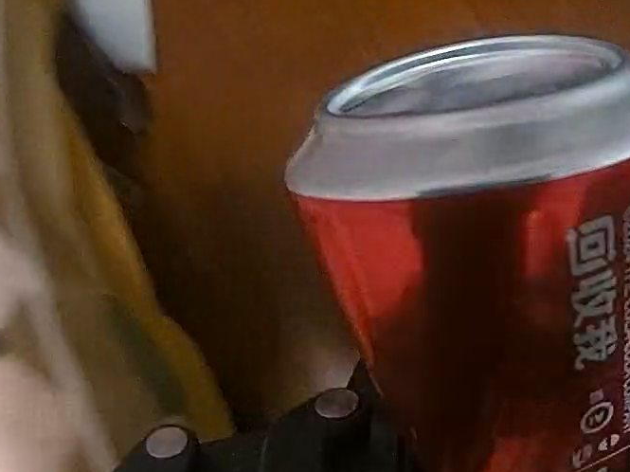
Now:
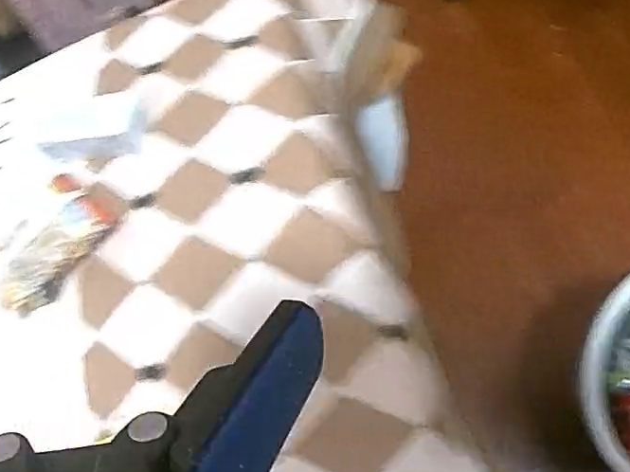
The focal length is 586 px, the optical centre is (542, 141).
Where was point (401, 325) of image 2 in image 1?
[7, 320]
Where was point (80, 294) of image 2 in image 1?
out of view
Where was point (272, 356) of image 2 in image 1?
on the gripper
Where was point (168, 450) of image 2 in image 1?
on the gripper
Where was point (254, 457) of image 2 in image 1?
on the gripper
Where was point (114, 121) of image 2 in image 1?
out of view
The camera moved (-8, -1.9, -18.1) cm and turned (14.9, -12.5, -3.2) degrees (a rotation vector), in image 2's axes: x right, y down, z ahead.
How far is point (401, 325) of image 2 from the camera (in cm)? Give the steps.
In image 1: (7, 320)
Lens distortion: too large to triangulate
Depth by eye ≈ 33.6 cm
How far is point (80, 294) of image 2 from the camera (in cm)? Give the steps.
In image 1: out of view, so can't triangulate
Depth by eye ≈ 29.3 cm
